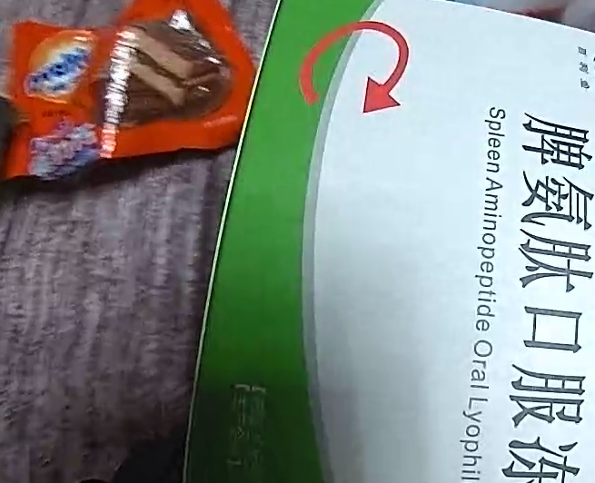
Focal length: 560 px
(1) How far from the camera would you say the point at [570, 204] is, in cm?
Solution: 8.8 cm from the camera.
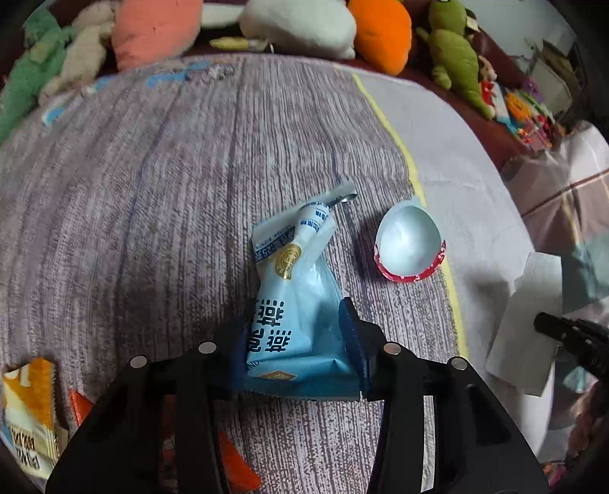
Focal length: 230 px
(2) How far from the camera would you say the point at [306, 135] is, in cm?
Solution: 20.0 cm from the camera.
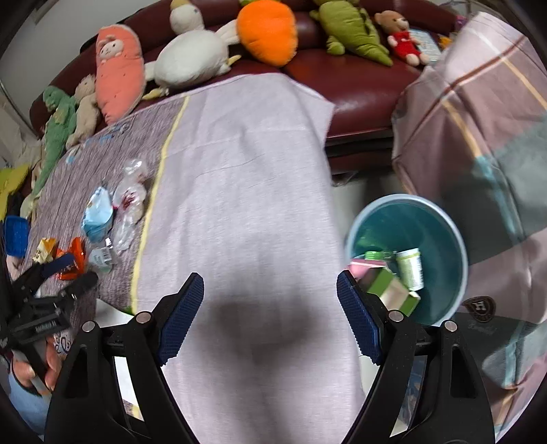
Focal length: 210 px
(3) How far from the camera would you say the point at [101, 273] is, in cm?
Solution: 25.2 cm from the camera.
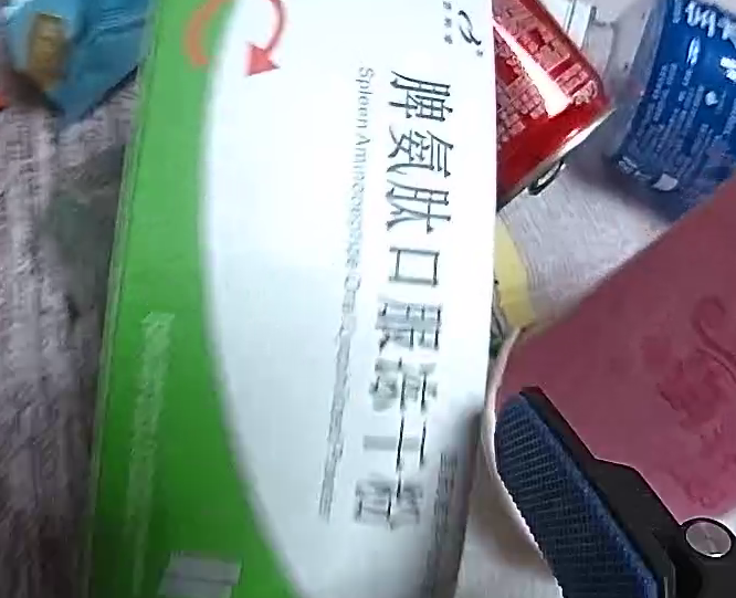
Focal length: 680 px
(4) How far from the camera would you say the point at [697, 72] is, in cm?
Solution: 17.4 cm from the camera.
